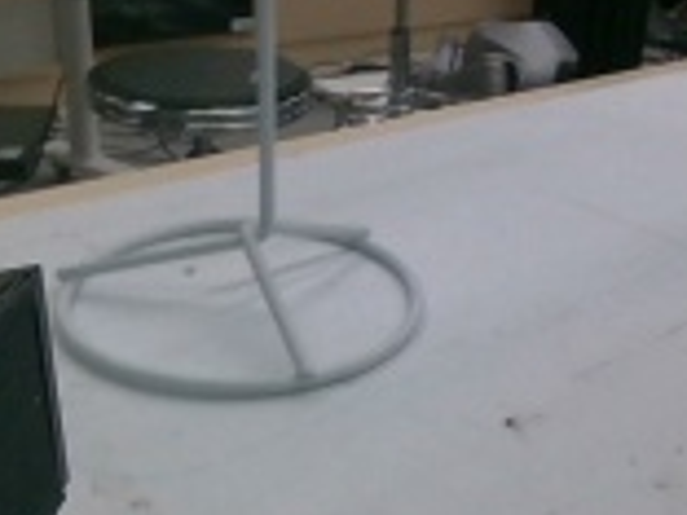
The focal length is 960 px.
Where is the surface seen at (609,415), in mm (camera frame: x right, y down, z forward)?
(87, 52, 305)

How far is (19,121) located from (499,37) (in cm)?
125.6

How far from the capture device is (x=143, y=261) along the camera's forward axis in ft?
1.310

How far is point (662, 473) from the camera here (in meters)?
0.279

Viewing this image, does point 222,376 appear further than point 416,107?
No

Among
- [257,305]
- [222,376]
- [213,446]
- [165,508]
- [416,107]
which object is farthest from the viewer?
[416,107]

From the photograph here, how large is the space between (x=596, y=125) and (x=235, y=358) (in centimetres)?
33.9

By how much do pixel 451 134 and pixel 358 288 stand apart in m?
0.208

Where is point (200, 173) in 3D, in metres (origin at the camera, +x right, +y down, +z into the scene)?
(-0.072, -0.043, 0.499)

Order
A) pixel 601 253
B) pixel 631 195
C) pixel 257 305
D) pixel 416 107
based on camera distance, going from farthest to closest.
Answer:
pixel 416 107 → pixel 631 195 → pixel 601 253 → pixel 257 305

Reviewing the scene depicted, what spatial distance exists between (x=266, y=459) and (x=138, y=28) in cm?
269.4

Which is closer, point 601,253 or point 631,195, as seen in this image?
point 601,253

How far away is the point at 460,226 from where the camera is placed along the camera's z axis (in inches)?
17.34

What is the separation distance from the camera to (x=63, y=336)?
0.341 metres

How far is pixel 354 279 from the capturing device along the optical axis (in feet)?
1.277

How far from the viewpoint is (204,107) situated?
4.141 ft

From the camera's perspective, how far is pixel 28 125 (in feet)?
7.802

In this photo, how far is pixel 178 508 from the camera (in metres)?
0.264

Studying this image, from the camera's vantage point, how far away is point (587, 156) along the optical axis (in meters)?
0.535

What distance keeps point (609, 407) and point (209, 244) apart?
0.187 meters

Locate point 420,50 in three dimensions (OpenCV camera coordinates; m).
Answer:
(0.281, -0.738, 3.401)

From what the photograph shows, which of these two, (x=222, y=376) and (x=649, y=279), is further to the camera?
(x=649, y=279)

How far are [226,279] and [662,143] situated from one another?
11.98 inches
